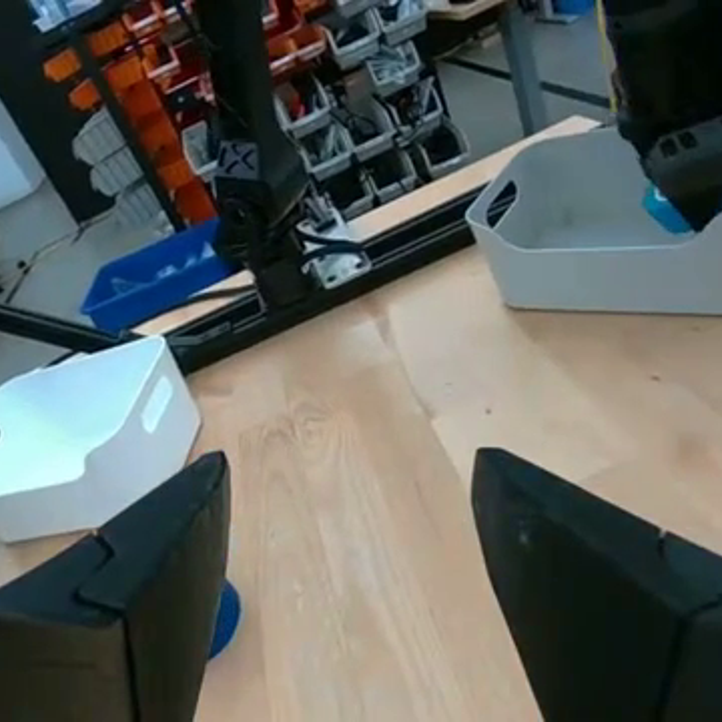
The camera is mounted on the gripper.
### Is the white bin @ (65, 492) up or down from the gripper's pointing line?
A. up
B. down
B

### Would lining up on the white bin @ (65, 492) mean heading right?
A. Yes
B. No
B

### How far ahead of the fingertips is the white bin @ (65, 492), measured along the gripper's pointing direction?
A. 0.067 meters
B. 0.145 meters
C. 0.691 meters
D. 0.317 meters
D

